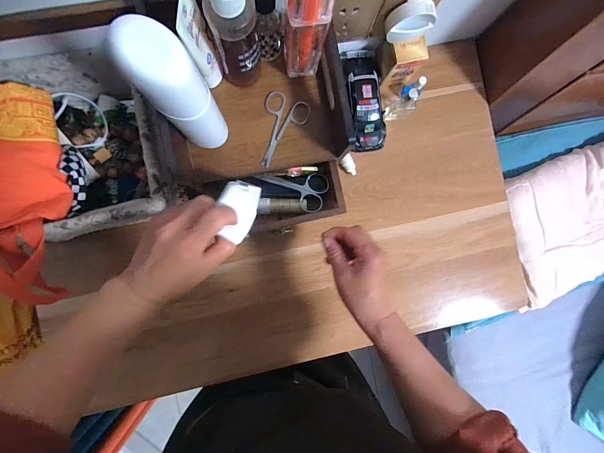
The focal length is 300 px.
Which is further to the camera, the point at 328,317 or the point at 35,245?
the point at 328,317

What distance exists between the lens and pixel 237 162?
1.104 ft

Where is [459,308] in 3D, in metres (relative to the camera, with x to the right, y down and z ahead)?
(0.278, 0.146, 0.527)

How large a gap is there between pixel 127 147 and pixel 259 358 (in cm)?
39.5

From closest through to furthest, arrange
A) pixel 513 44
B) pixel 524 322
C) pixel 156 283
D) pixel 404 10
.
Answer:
pixel 156 283 < pixel 404 10 < pixel 513 44 < pixel 524 322

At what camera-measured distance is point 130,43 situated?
0.17 metres

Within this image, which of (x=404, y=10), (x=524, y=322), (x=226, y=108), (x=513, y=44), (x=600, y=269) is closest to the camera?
(x=226, y=108)

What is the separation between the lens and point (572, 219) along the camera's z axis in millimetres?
682

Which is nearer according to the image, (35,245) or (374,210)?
(35,245)

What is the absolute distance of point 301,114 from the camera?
34.3 cm

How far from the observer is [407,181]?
523mm

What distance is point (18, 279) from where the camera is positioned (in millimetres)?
348

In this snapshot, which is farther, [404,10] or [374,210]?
[374,210]

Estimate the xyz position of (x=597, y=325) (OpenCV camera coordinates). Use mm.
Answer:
(844, 283, 851)

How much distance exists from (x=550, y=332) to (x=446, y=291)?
22.97 inches

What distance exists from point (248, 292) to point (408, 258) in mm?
280

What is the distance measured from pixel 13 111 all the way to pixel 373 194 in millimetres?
497

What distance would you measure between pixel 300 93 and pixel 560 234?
2.189ft

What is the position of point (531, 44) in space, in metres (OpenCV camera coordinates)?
(0.334, -0.265, 0.434)

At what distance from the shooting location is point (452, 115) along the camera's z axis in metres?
0.53

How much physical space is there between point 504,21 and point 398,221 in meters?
0.36

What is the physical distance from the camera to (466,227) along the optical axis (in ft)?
1.74

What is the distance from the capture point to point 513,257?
533mm
